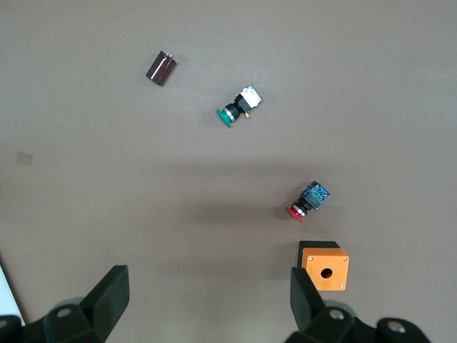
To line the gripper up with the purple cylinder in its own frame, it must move 0.208 m up.
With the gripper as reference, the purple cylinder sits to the left.
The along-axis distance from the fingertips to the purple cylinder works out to 0.333 m.
